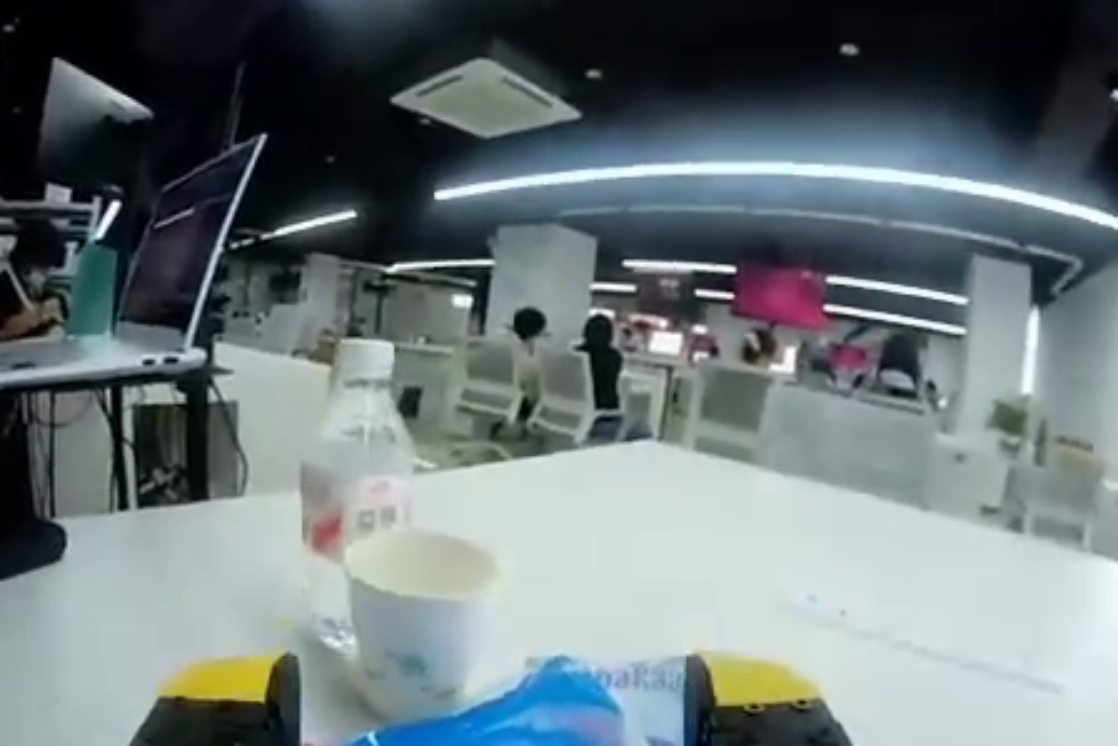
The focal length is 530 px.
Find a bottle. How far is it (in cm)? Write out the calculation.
Location: (360, 465)
Edge pixels: (301, 488), (408, 503)
Size in pixels = sqrt((408 - 301)^2 + (503 - 488)^2) = 108 px
Physical size: about 5.9 cm
Depth = focal length * physical size / size in pixels = 530 * 5.9 / 108 = 29.0 cm
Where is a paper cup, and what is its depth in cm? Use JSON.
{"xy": [415, 597], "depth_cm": 20.7}
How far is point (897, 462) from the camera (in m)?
0.947
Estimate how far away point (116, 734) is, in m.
0.174
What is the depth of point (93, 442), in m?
1.391
